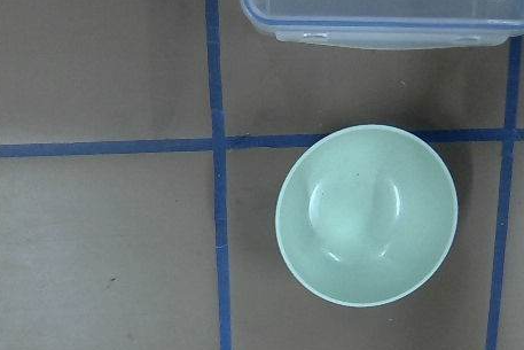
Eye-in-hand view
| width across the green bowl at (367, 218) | 13.2 cm |
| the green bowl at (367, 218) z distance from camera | 43.6 cm |
